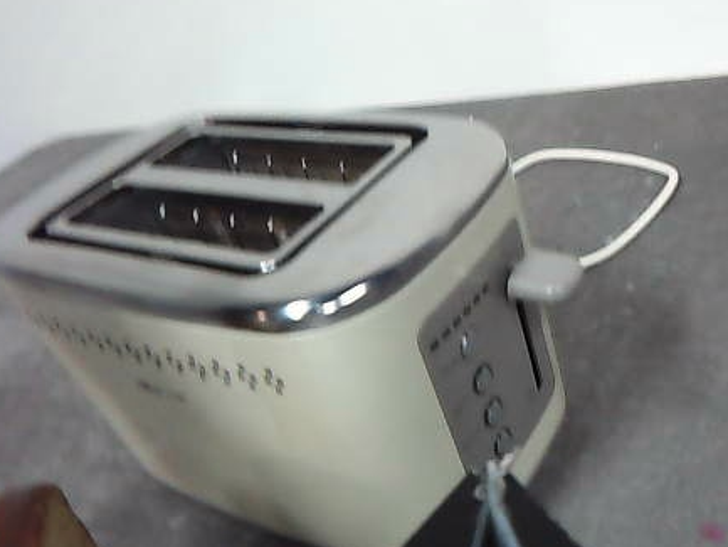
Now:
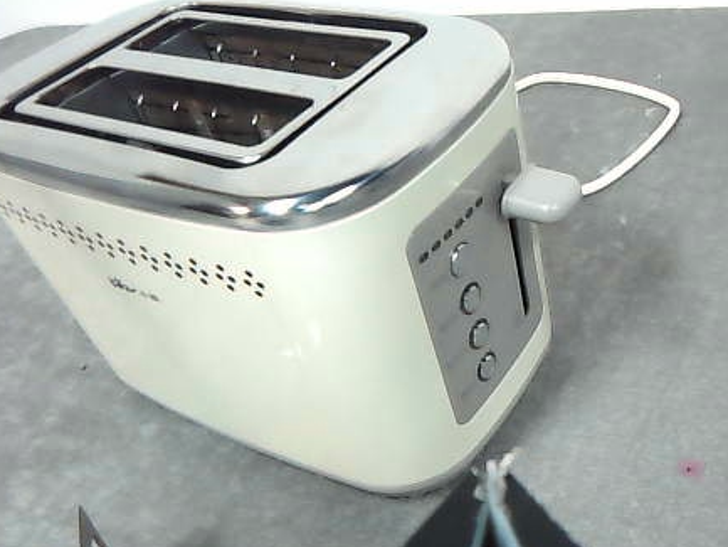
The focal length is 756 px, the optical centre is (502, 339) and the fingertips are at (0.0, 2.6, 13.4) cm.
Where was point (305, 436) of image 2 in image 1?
[326, 521]
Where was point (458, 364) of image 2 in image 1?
[474, 443]
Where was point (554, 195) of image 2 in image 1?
[557, 278]
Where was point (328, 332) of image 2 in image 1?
[345, 422]
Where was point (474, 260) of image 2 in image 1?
[484, 342]
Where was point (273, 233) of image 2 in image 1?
[290, 332]
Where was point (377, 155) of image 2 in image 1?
[385, 255]
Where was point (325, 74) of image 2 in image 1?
[335, 179]
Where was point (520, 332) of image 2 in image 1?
[534, 407]
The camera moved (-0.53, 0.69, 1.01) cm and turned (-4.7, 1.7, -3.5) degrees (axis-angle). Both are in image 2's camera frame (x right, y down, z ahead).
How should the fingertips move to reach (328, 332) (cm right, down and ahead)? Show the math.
Match in image 1: (345, 422)
Lens distortion: small
Corrected for the turn = (345, 422) rotated by (4.7, -1.7, 3.5) degrees = (319, 350)
Parallax in y = 350 - 332 = 18 px
Pixels from centre = 350 - 339 = 11 px
Depth = (focal length * move down - pixels from centre * move ahead) / parallax = (756 * 0.69 - 11 * 1.01) / 18 = (521.64 - 11.11) / 18 = 510.53 / 18 = 28.4 cm
Right of the camera = (x - centre x) * depth / focal length = (328 - 502) * 28.4 / 756 = -6.5 cm
Down from the camera = (y - centre y) * depth / focal length = (332 - 339) * 28.4 / 756 = -0.3 cm
From the fingertips = (right, down, depth) - fingertips = (-6.5, -0.3, 28.4) - (0.0, 2.6, 13.4) = (-6.5, -2.9, 15.0) cm
Between the fingers? no
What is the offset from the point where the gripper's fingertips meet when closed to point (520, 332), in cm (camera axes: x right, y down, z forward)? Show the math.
Match in image 1: (534, 407)
Lens distortion: small
Corrected for the turn = (534, 407) rotated by (4.7, -1.7, 3.5) degrees = (509, 346)
Parallax in y = 346 - 332 = 14 px
Pixels from centre = 346 - 339 = 7 px
Depth = (focal length * move down - pixels from centre * move ahead) / parallax = (756 * 0.69 - 7 * 1.01) / 14 = (521.64 - 7.07) / 14 = 514.57 / 14 = 36.8 cm
Right of the camera = (x - centre x) * depth / focal length = (520 - 502) * 36.8 / 756 = 0.9 cm
Down from the camera = (y - centre y) * depth / focal length = (332 - 339) * 36.8 / 756 = -0.3 cm
From the fingertips = (right, down, depth) - fingertips = (0.9, -0.3, 36.8) - (0.0, 2.6, 13.4) = (0.9, -2.9, 23.4) cm
Between the fingers? no
